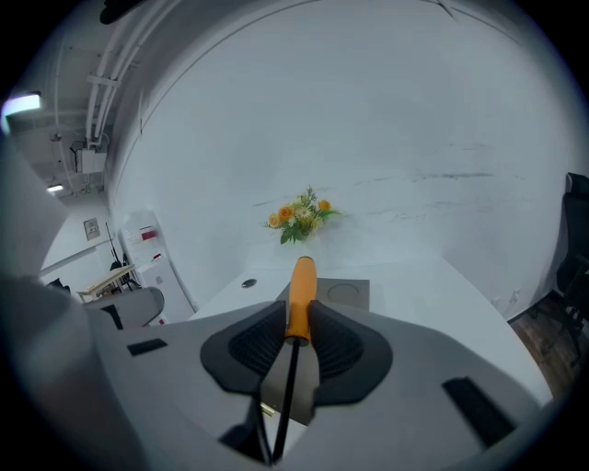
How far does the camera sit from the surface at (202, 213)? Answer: The camera is 64.4 centimetres from the surface at (202, 213).
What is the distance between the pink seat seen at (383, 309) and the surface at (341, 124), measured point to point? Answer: No pink seat in view, so I can't say.
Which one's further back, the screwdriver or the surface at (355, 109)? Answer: The surface at (355, 109) is more distant.
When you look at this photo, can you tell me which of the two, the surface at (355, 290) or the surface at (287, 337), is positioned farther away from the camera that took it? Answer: The more distant is the surface at (355, 290).
